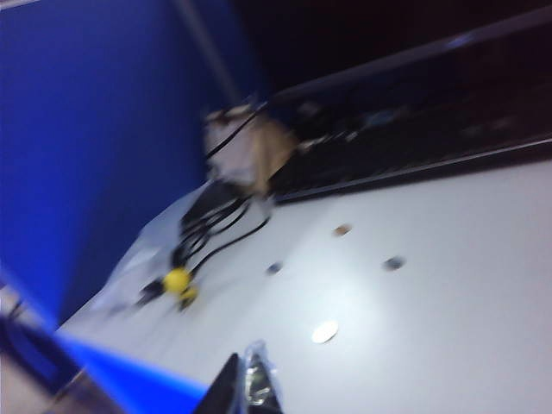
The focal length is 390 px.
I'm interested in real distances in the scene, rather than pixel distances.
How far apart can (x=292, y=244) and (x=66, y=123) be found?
1.275 ft

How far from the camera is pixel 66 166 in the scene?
0.599 metres

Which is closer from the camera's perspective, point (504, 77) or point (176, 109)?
point (504, 77)

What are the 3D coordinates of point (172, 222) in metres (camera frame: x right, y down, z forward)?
(-0.177, 0.028, 0.639)

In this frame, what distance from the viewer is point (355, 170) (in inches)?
21.27

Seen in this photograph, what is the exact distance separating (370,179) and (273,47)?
10.56 inches

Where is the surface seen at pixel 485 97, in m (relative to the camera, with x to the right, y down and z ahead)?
(0.277, -0.147, 0.535)

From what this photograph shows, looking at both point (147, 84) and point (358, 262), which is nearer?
point (358, 262)

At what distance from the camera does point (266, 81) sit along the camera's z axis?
26.40 inches

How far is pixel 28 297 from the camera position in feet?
1.888

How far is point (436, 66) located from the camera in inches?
22.82

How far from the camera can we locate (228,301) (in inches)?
18.46

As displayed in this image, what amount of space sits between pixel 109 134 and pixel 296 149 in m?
0.317

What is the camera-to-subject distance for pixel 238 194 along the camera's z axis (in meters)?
0.718

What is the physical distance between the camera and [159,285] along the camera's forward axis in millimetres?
551

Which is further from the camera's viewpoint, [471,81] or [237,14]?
[237,14]

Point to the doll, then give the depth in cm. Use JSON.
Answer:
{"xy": [177, 280], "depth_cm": 48.1}

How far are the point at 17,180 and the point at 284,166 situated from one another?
0.396 metres

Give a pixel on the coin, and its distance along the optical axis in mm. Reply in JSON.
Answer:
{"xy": [343, 229], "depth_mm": 493}
